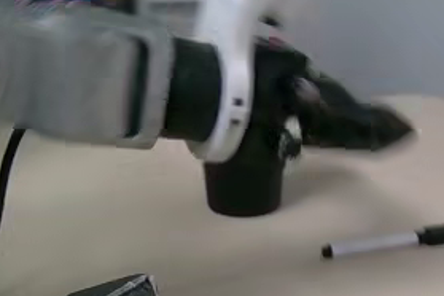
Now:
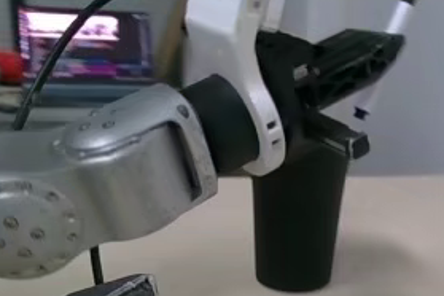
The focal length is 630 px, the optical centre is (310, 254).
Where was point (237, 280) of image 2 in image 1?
[189, 209]
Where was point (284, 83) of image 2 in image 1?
moved
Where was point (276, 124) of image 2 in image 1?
moved
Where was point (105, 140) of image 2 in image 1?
moved
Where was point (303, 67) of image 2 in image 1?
moved
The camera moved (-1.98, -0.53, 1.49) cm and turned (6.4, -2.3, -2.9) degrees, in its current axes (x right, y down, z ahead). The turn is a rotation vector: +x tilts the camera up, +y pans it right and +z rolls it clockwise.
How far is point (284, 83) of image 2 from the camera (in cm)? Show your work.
In image 1: it moved, so can't triangulate
Estimated depth ≈ 32.4 cm
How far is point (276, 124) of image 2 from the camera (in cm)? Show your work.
In image 1: it moved, so can't triangulate
Estimated depth ≈ 31.5 cm
